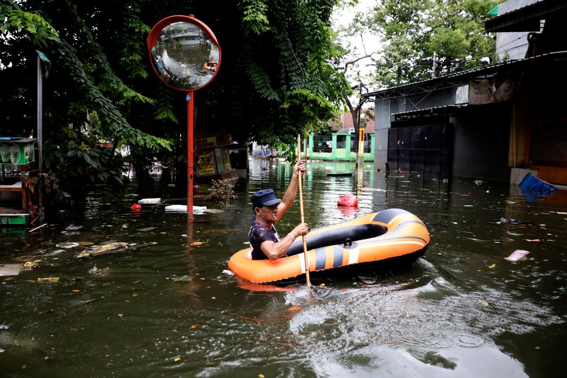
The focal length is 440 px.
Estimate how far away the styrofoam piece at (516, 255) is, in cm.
585.5
